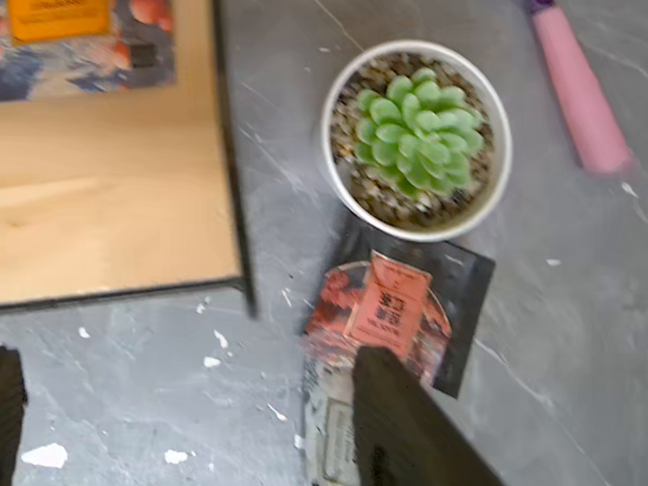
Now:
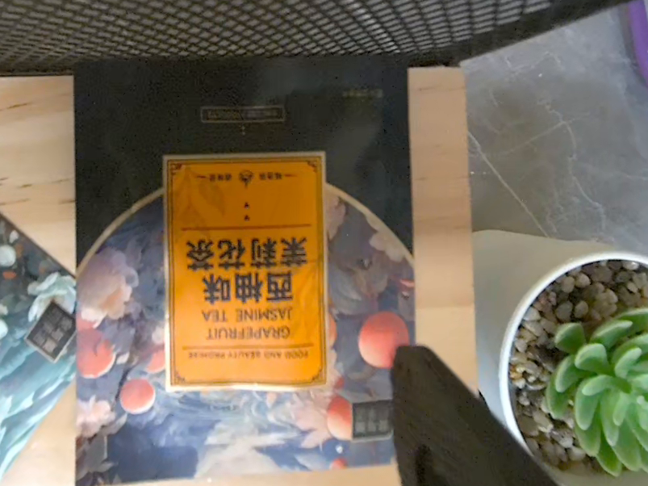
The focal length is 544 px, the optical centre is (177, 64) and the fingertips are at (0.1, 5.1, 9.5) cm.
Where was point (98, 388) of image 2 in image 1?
out of view
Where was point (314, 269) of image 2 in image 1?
out of view
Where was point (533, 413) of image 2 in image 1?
[361, 181]
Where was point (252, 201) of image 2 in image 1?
out of view
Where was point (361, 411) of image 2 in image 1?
[135, 50]
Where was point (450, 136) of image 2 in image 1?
out of view
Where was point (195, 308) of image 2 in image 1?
out of view
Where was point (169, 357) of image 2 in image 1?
[8, 24]
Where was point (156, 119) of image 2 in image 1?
out of view
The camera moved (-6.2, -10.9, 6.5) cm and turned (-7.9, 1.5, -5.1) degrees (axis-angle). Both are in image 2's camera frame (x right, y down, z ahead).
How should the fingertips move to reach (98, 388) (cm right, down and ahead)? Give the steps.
Match in image 1: out of view, so can't triangulate
Depth by eye ≈ 12.7 cm
Right of the camera ≈ -1.9 cm
Down from the camera ≈ 7.1 cm
From the fingertips = (right, down, depth) − fingertips = (-1.9, 7.1, 12.7) − (0.1, 5.1, 9.5) = (-2.0, 2.0, 3.2) cm
If I closed now, would that point be between the fingertips? no
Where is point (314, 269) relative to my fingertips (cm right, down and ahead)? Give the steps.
Match in image 1: out of view, so can't triangulate
Depth by eye ≈ 12.8 cm
Right of the camera ≈ 3.2 cm
Down from the camera ≈ 4.5 cm
From the fingertips = (right, down, depth) − fingertips = (3.2, 4.5, 12.8) − (0.1, 5.1, 9.5) = (3.1, -0.6, 3.3) cm
If I closed now, would that point be between the fingertips? no
